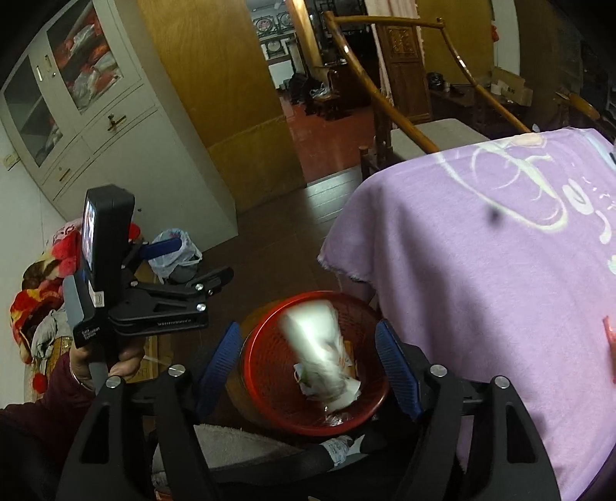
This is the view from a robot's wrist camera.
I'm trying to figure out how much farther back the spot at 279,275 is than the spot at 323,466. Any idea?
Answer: 36.5 inches
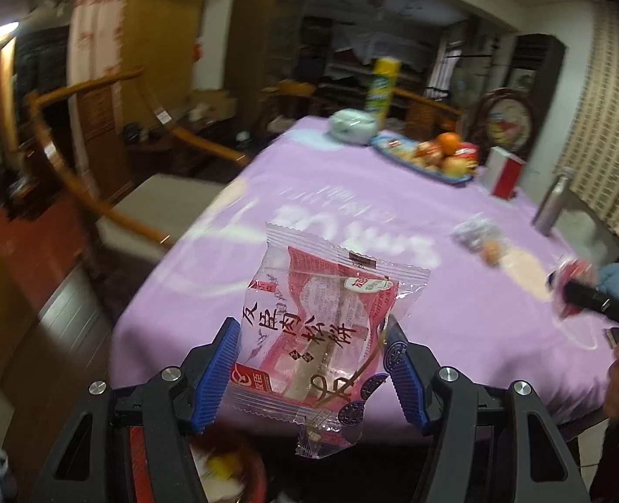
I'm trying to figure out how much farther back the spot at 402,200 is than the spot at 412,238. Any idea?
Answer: 3.9 inches
